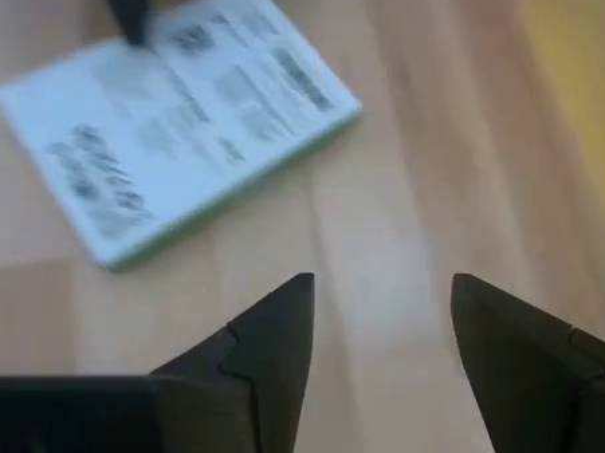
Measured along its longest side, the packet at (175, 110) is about 0.124 m.
